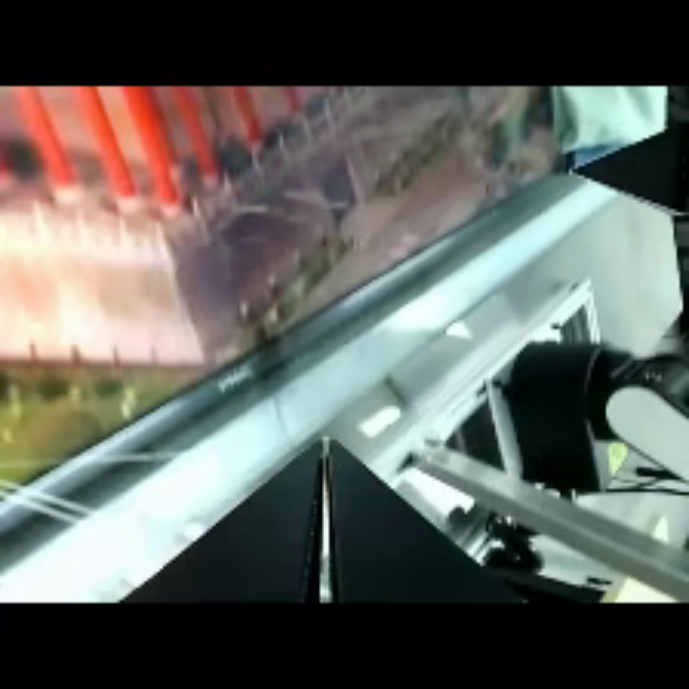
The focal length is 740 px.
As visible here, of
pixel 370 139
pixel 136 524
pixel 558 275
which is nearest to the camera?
pixel 136 524

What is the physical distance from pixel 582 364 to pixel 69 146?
46.1 cm

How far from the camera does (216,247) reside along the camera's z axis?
1.530 feet

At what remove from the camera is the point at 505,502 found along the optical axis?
0.487 m

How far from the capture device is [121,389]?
16.46 inches

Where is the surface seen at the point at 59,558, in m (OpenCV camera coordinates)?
(-0.131, 0.102, 0.372)

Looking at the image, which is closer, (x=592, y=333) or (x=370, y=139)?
(x=370, y=139)

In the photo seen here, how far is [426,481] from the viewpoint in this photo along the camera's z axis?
603 mm

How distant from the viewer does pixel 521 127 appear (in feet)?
2.465

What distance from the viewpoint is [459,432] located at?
619 mm

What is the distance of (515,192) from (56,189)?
1.632 feet

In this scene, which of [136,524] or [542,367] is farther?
[542,367]

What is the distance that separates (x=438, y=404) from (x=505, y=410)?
3.68 inches

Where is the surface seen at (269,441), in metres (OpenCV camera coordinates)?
(-0.034, 0.056, 0.485)

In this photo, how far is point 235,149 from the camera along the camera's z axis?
475mm

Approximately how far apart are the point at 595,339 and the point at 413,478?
37.1cm

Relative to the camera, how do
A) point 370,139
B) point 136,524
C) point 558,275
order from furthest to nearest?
point 558,275 → point 370,139 → point 136,524

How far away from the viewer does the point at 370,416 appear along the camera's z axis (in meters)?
0.564

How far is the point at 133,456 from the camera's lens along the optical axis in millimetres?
424

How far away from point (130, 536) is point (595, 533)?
10.43 inches

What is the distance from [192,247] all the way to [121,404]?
0.346 feet

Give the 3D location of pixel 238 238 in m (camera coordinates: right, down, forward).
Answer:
(-0.054, -0.077, 0.479)

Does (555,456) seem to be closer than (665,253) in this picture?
Yes
